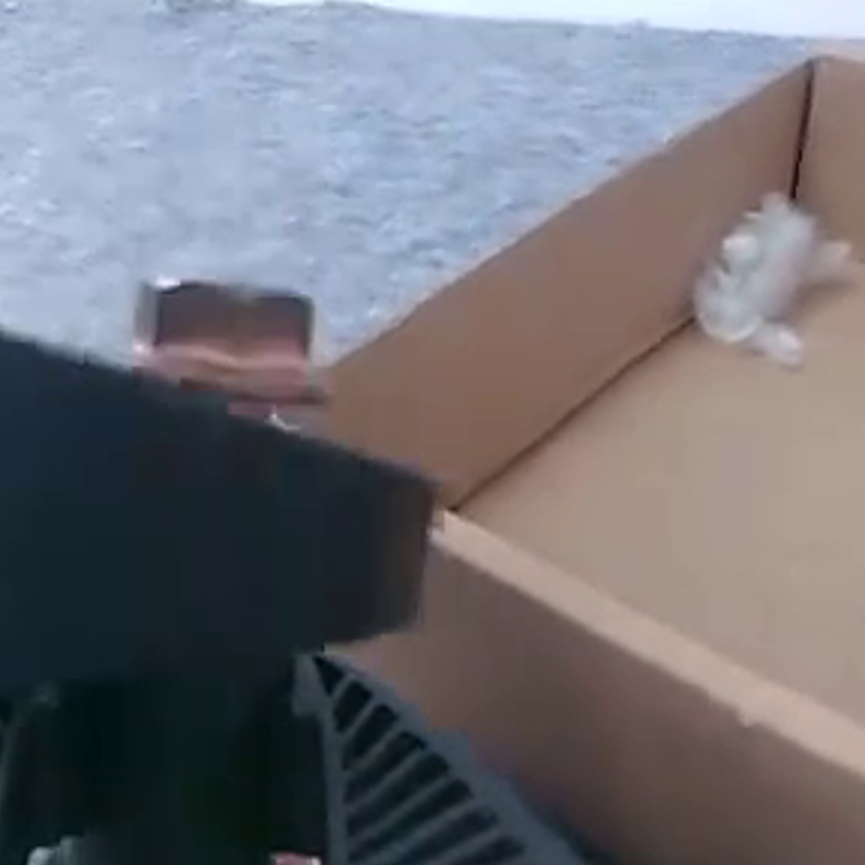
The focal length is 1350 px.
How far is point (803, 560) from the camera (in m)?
0.201
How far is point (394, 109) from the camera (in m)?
0.415
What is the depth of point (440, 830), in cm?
9.5
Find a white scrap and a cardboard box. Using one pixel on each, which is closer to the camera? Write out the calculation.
White scrap: at (779, 253), depth ≈ 25.2 cm
Cardboard box: at (824, 632), depth ≈ 18.9 cm
Comparison: 18.9 < 25.2
Answer: cardboard box
